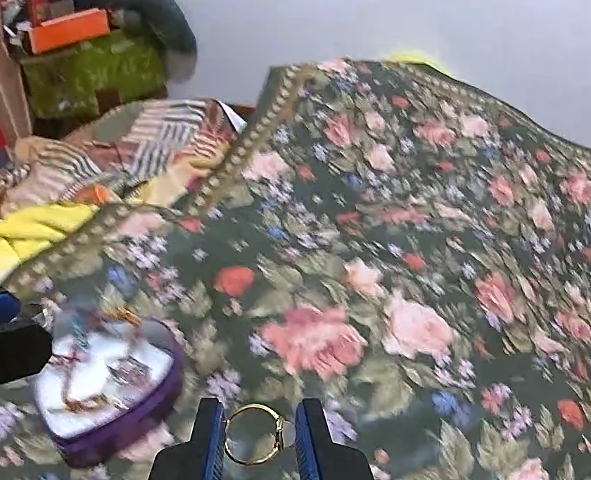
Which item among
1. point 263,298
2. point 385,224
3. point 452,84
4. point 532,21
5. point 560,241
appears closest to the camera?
point 263,298

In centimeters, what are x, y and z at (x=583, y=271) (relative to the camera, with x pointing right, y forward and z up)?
(41.8, 52.8, -2.8)

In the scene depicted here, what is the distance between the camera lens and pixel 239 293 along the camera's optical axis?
0.986 feet

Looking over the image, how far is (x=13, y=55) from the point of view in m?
1.34

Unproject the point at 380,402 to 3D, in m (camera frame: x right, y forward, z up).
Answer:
(0.050, 0.232, -0.090)

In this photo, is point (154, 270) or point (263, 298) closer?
point (263, 298)

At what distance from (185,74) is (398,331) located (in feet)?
5.56

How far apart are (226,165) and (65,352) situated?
391mm

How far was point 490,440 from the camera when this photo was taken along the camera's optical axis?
0.22m

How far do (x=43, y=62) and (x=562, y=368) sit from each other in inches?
67.67

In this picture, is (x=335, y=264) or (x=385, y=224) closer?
(x=335, y=264)

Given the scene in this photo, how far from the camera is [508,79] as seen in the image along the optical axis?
1.23 metres

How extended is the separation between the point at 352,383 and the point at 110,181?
0.73 metres

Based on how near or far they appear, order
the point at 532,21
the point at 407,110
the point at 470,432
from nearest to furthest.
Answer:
the point at 470,432 → the point at 407,110 → the point at 532,21

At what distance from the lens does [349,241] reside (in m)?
0.36

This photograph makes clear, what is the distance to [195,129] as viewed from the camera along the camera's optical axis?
1014mm

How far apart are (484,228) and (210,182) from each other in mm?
350

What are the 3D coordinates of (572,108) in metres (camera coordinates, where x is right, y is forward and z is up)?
(0.909, 1.175, 0.464)

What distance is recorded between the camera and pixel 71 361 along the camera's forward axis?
0.24 m

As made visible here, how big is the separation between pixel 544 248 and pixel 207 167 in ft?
1.70

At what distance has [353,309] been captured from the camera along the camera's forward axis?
0.29 m

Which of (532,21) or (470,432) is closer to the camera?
(470,432)

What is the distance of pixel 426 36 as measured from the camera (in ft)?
4.18
